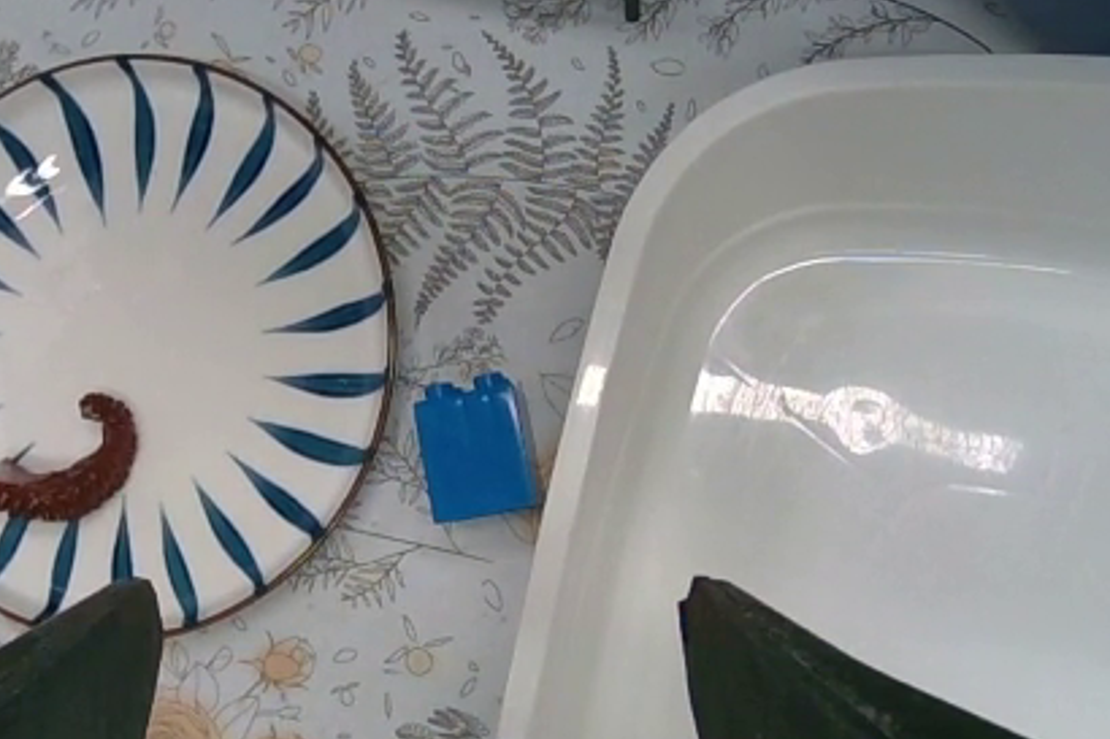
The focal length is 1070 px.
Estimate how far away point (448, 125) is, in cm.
36.1
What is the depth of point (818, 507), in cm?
33.0
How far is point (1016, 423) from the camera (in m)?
0.320
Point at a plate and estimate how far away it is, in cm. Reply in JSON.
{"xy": [136, 231], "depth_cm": 37.7}
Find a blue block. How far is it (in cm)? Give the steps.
Position in the image: (472, 434)
Endpoints: (465, 392), (488, 514)
Apparent size = sqrt((488 - 465)^2 + (514 - 392)^2) = 124 px
Actual size ≈ 3.8 cm
Distance = focal length * actual size / apparent size = 1070 * 3.8 / 124 = 32.8 cm
